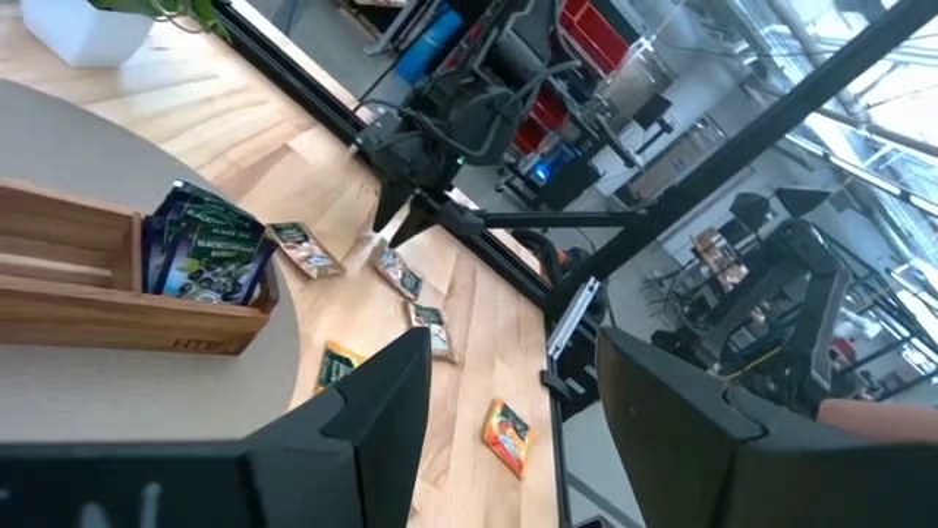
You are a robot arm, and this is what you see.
Q: Can you see if the brown wooden tray at [76, 302] is left of the fingertips?
A: Yes
Q: How far ahead of your fingertips is the brown wooden tray at [76, 302], counting only the way the gripper faces? (Unit: cm) Tell me briefly.
A: About 13.8 centimeters along the axis.
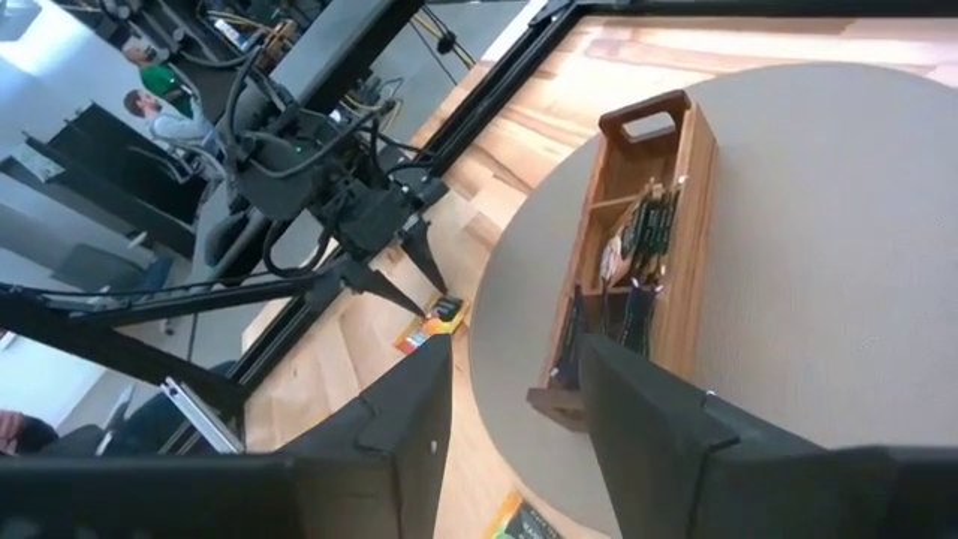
Q: Can you see if the wooden tray at [626, 171] is left of the fingertips?
A: No
Q: How far ahead of your fingertips is the wooden tray at [626, 171], counting only the way the gripper faces? (Unit: cm) Tell me briefly.
A: About 31.2 centimeters along the axis.
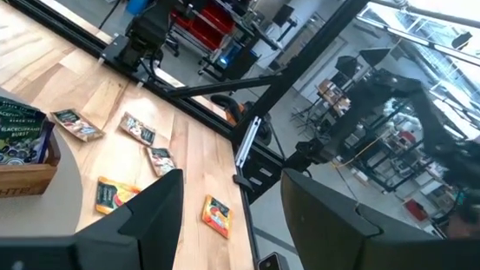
Q: Can you see if the dark blue blackcurrant tea sachet at [8, 127] is left of the fingertips?
A: Yes
Q: How far ahead of your fingertips is the dark blue blackcurrant tea sachet at [8, 127], counting only the way the gripper faces? (Unit: cm) Tell me briefly.
A: About 17.6 centimeters along the axis.
